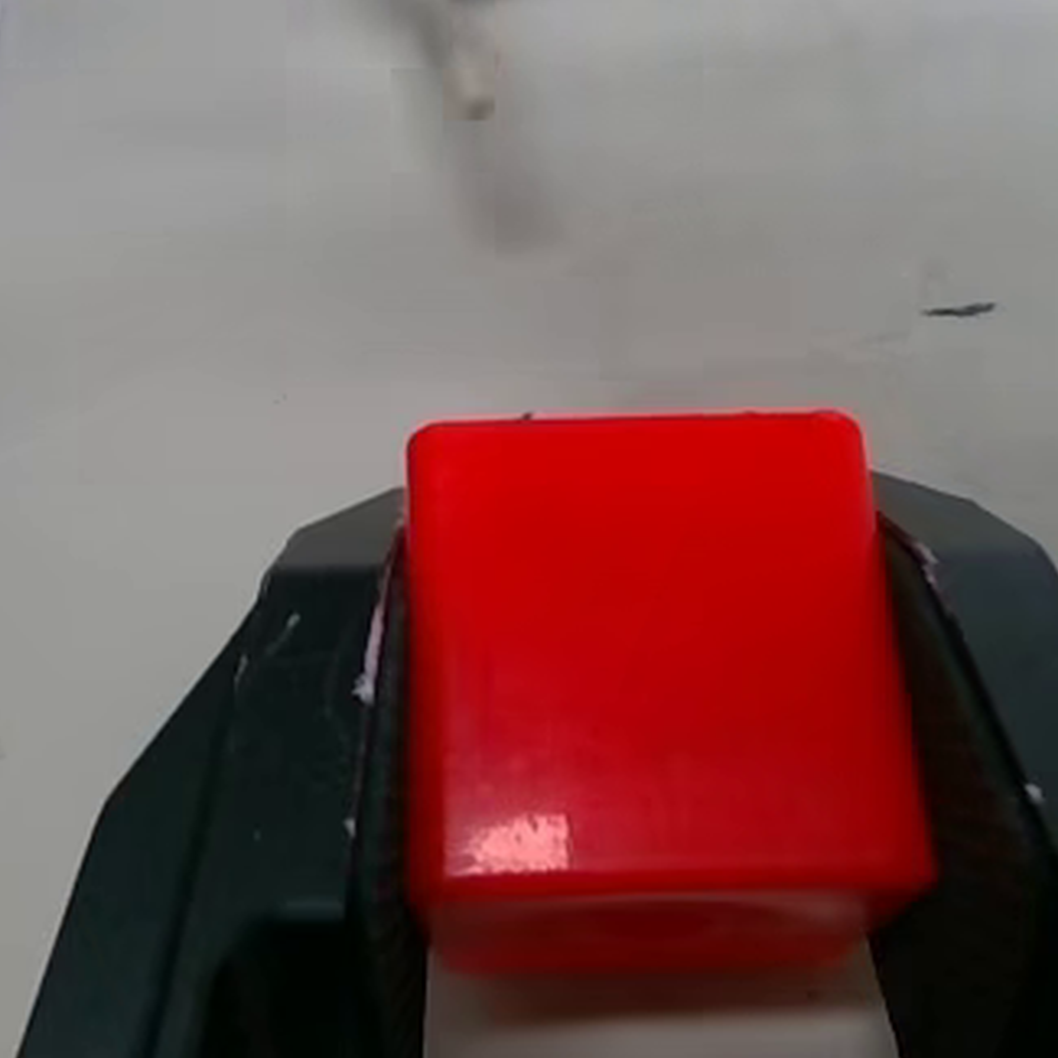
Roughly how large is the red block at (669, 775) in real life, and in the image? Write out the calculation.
Real size ≈ 3.5 cm
Edges: (662, 419), (674, 969)
Apparent size = sqrt((674 - 662)^2 + (969 - 419)^2) = 550 px
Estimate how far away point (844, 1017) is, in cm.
8.4
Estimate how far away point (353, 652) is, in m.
0.071
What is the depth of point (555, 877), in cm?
6.9
